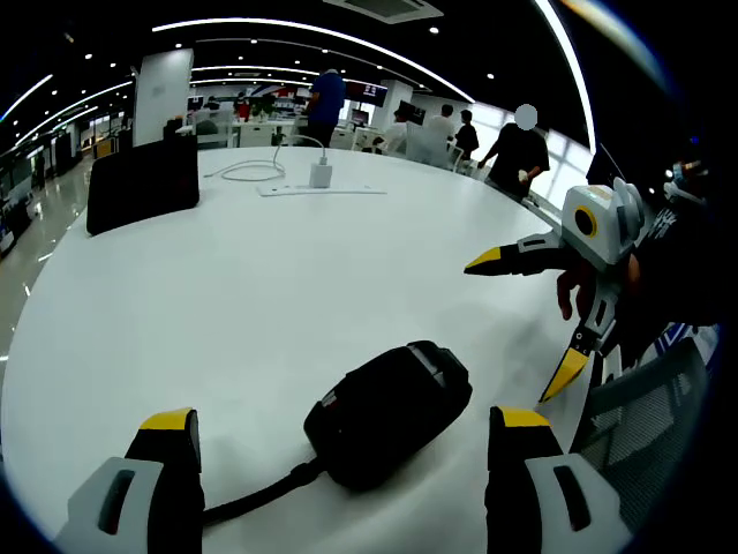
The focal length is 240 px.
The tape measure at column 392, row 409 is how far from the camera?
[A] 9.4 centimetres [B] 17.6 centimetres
[A]
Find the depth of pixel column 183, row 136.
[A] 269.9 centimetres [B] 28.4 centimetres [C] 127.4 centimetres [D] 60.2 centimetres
[B]
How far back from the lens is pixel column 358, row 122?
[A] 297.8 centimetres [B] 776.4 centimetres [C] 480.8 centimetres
[A]
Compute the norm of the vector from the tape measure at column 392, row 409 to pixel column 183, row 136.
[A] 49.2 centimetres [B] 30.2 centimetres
[A]
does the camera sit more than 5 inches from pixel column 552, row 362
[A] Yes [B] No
[A]
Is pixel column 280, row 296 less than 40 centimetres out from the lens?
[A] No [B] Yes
[B]
